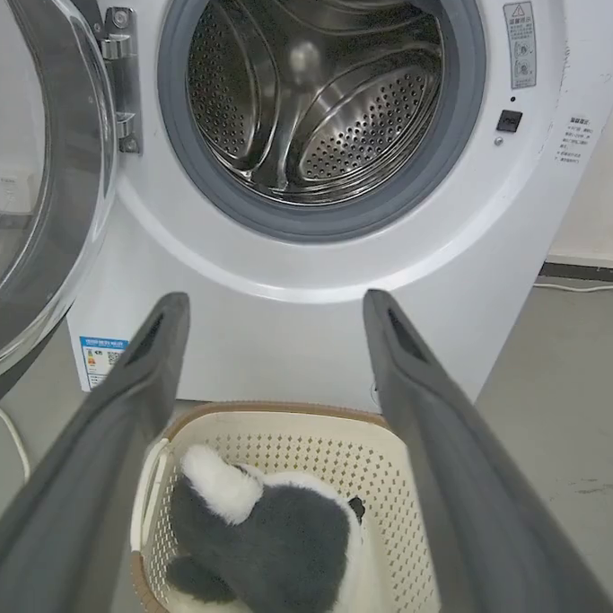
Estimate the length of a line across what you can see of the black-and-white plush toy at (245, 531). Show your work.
Real span ≈ 20.3 cm
Endpoints: (173, 528), (363, 538)
Apparent span = √((363 - 173)² + (538 - 528)²) = 190 px
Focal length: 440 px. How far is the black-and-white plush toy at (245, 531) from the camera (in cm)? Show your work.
Distance from the camera = focal length × real span / apparent span = 440 × 20.3 / 190 = 47.0 cm
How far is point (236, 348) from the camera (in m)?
0.61
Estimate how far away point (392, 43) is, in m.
0.75
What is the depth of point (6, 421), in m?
0.64
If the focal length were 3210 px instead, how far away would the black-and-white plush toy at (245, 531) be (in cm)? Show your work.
Distance from the camera = focal length × real span / apparent span = 3210 × 20.3 / 190 = 343.0 cm
